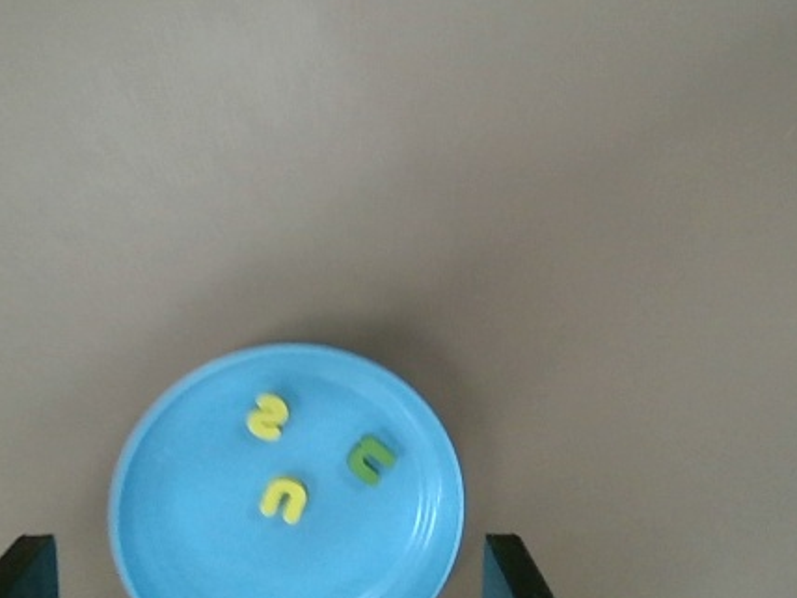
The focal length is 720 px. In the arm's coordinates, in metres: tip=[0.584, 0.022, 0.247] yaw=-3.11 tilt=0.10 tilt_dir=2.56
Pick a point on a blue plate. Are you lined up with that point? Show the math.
Blue plate: at (265, 595)
Going straight down, the gripper lands at: (266, 322)
Error right in the image ≈ -0.005 m
Error up in the image ≈ -0.165 m
Image right, in the arm's axes = (cos(yaw), sin(yaw)) = (cos(-3.11), sin(-3.11)) = (-1.000, -0.032)
Image up, in the arm's axes = (-sin(yaw), cos(yaw)) = (0.032, -1.000)
Move = error right × image right + error up × image up = -0.005 × (-1.000, -0.032) + (-0.165) × (0.032, -1.000) = (0.000, 0.165) m
Target = tip + move = (0.584, 0.022) + (0.000, 0.165) = (0.584, 0.187) m
Distance to move = √(0.000² + 0.165²) = 0.165 m
Lined up (within 0.02 m)? 0.165 ≥ 0.02, so no
